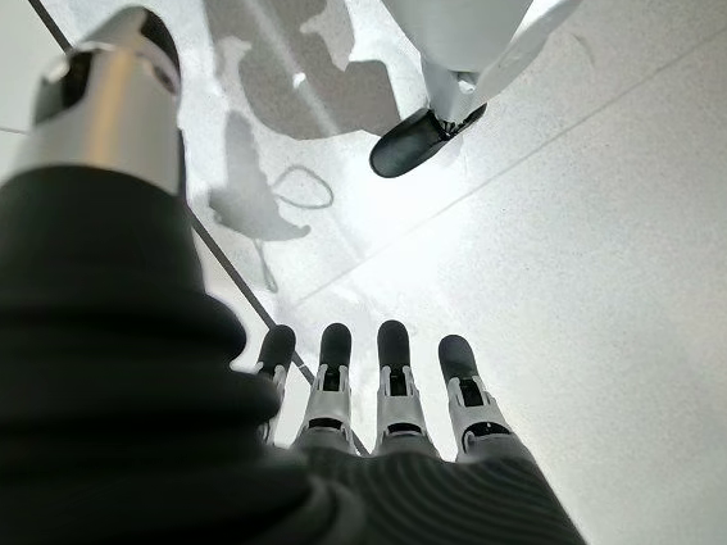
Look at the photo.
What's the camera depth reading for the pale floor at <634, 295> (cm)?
54.4 cm
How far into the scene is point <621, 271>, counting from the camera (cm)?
53.7 cm
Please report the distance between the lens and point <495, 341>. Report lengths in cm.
55.4 cm
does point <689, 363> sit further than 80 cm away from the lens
no
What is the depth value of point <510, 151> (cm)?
50.6 cm
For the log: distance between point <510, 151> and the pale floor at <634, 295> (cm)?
26.4 cm
